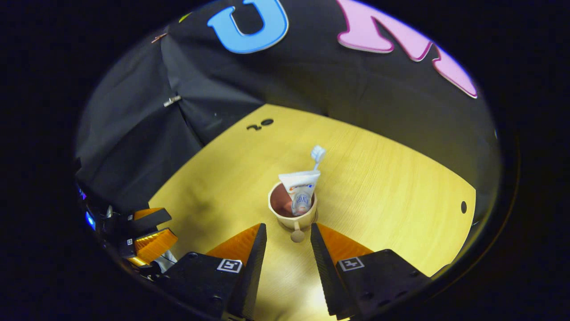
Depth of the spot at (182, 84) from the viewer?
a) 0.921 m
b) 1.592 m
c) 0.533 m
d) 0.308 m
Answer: c)
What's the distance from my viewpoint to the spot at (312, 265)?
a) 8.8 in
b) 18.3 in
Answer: a)
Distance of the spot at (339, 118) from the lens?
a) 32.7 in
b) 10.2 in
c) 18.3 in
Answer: c)
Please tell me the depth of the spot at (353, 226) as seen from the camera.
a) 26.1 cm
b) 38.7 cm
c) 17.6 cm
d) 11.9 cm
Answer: a)
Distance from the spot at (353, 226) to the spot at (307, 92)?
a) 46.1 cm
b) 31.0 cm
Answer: a)
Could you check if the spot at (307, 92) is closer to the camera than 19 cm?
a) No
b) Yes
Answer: a)
